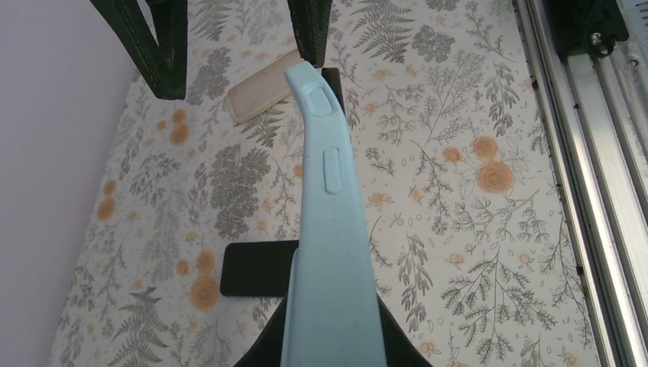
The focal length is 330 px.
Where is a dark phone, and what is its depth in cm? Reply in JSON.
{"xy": [257, 261], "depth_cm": 43.5}
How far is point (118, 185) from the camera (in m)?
0.58
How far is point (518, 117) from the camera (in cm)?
40.4
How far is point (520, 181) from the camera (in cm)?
37.6
